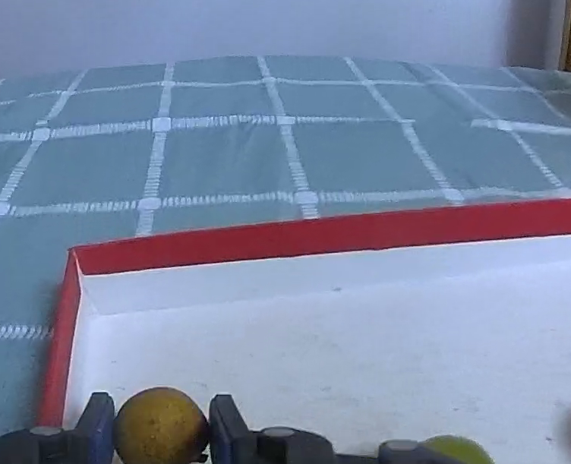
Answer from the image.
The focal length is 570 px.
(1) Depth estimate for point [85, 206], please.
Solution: It's 11.9 in away.
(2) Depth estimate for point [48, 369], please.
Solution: It's 6.2 in away.
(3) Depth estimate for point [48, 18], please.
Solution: It's 40.7 in away.
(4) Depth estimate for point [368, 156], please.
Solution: It's 14.5 in away.
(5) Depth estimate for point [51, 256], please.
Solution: It's 10.3 in away.
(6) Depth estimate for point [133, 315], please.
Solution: It's 8.8 in away.
